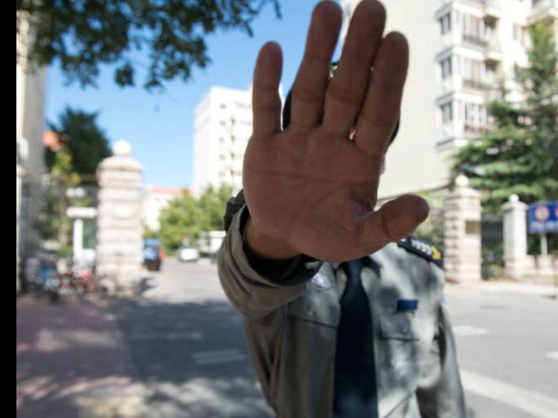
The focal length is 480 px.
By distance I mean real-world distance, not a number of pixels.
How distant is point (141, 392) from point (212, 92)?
3.14 m

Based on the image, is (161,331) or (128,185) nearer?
(161,331)

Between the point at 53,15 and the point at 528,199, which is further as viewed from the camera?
the point at 528,199

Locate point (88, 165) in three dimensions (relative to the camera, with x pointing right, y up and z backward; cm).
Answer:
(-1192, 270, -3022)

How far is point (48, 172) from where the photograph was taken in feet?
80.6

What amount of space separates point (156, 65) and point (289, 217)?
423 cm

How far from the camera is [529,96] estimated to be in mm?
18951

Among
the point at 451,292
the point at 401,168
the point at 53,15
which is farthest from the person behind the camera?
the point at 401,168

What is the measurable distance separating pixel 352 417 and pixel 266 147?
857mm

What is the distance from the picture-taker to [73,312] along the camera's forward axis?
9160mm

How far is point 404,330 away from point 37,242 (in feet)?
56.1

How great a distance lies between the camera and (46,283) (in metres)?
10.5

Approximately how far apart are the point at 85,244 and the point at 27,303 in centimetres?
895

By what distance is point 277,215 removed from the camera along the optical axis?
103cm

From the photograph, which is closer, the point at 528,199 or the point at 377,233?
the point at 377,233

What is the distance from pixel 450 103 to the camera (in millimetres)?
23088

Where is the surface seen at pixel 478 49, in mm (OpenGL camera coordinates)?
(9896, 7928, -23320)

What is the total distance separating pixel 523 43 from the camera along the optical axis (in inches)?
956

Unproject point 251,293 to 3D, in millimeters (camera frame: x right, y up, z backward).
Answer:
(-68, -209, -1183)

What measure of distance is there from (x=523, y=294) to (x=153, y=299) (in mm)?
9399

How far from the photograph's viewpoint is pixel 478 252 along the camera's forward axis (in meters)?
15.0

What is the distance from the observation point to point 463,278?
14.6m

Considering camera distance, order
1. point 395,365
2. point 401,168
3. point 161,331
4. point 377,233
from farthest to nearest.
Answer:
point 401,168 > point 161,331 > point 395,365 > point 377,233
